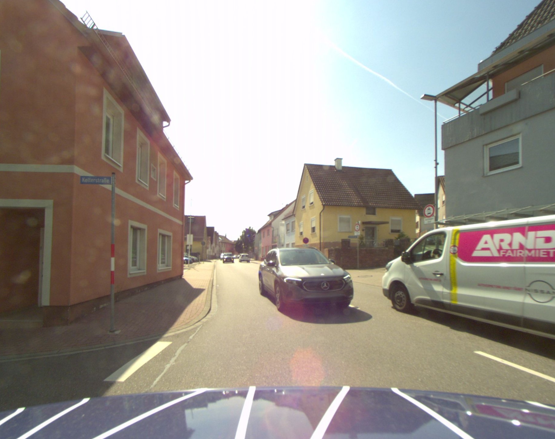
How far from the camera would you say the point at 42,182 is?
4.66 meters

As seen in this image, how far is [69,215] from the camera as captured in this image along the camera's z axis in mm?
5237

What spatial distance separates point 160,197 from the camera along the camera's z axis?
11.0 m

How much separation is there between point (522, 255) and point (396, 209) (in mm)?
22288

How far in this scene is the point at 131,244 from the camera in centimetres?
904

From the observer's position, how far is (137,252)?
8561 mm

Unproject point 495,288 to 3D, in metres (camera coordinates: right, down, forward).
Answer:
(3.35, 1.09, 4.53)

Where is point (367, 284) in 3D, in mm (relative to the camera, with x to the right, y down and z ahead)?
(4361, 3247, 13885)

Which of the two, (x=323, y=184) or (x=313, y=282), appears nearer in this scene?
(x=313, y=282)

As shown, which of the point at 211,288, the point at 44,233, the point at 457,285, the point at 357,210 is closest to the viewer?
the point at 44,233

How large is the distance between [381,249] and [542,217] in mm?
11076

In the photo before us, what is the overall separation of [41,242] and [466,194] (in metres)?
14.4

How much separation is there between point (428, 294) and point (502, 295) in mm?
1432

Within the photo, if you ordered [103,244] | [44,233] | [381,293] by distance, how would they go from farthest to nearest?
[381,293] > [103,244] > [44,233]

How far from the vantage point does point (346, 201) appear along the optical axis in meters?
24.2

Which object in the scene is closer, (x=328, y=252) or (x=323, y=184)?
(x=328, y=252)

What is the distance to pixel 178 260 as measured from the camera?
13.7 m

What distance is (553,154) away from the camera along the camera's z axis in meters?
10.1

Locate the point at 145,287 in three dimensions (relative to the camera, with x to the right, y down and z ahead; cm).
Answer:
(-464, 239, 914)

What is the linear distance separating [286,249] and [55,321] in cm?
3279

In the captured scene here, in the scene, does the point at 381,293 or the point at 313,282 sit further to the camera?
the point at 381,293

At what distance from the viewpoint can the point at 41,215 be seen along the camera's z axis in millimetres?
4589

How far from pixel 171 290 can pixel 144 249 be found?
2316 millimetres
